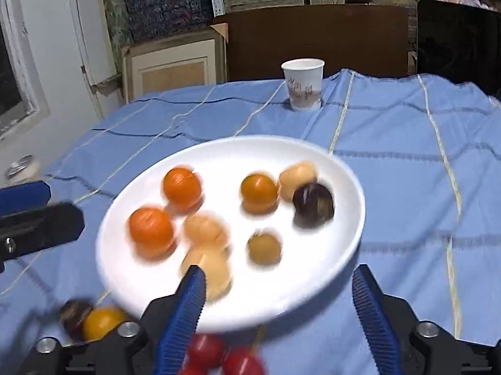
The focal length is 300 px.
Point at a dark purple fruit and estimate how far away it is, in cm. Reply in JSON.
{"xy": [312, 199], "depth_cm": 27.3}
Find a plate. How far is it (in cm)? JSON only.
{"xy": [260, 294], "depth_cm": 22.4}
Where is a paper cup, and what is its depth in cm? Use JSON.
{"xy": [301, 72], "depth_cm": 46.3}
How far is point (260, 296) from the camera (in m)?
0.223
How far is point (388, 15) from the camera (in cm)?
105.2
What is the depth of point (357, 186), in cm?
27.4
